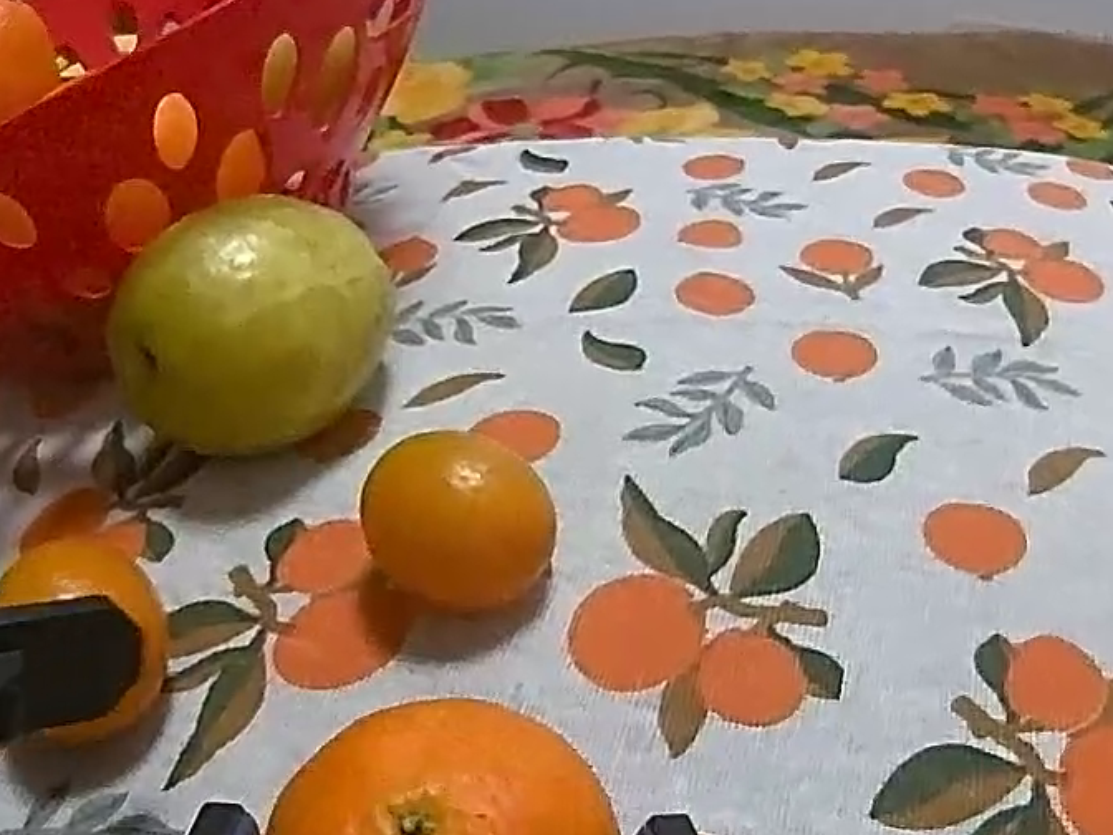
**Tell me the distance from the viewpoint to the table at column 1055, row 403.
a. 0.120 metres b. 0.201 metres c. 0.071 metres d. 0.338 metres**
b

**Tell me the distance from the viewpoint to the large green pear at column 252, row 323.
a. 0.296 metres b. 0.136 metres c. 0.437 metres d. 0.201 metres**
d

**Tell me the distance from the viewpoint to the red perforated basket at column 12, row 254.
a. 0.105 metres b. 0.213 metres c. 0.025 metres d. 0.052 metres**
b

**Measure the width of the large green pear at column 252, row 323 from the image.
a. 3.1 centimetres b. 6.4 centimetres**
b

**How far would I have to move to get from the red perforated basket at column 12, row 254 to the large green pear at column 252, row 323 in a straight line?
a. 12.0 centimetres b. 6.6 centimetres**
b

